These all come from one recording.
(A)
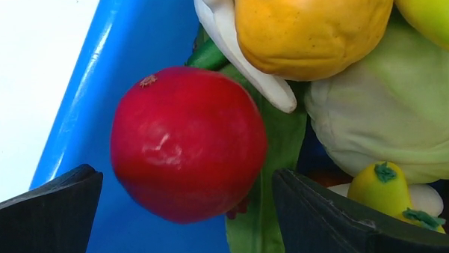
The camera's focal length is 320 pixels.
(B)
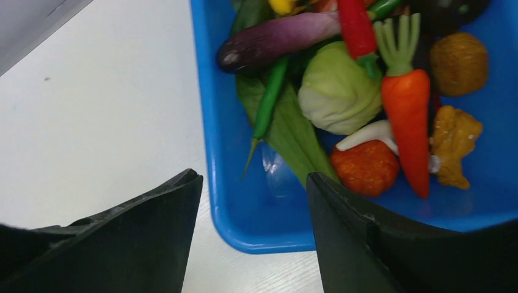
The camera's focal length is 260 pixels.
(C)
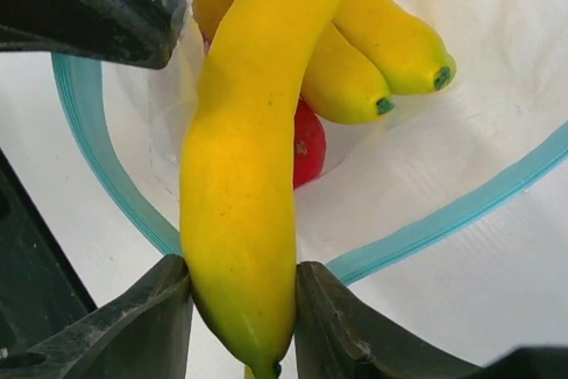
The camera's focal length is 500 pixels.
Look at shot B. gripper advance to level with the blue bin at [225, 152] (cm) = 9
